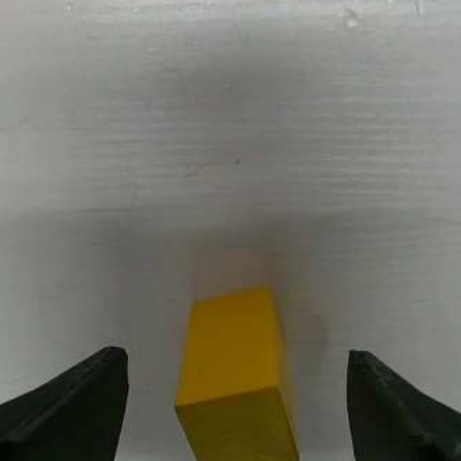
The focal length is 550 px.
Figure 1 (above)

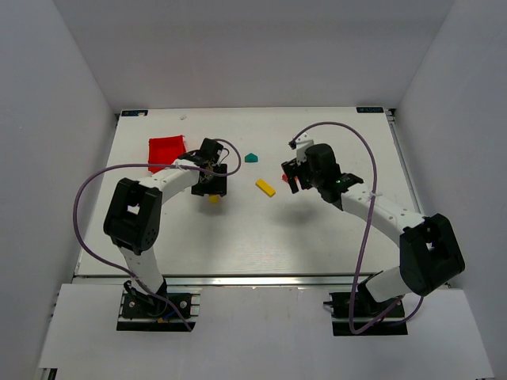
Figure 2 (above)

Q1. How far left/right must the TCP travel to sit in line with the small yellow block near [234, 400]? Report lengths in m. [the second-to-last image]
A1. About 0.001m right.

